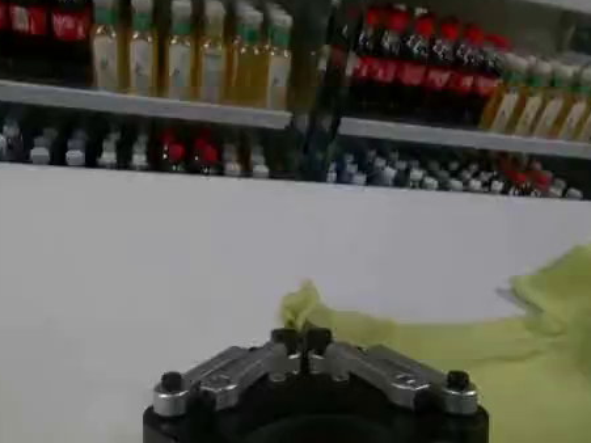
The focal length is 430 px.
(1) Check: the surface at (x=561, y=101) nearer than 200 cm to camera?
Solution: Yes.
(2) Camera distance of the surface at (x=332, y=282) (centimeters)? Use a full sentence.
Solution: Seen from the camera, the surface at (x=332, y=282) lies at a depth of 36.7 cm.
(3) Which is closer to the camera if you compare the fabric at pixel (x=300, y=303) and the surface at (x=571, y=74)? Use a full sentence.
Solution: Of the fabric at pixel (x=300, y=303) and the surface at (x=571, y=74), the one in front from the camera's view is the fabric at pixel (x=300, y=303).
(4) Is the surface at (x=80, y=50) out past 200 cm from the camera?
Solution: No.
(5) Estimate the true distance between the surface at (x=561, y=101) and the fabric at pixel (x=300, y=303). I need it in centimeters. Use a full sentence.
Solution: The actual distance between the surface at (x=561, y=101) and the fabric at pixel (x=300, y=303) is close to 116.6 cm.
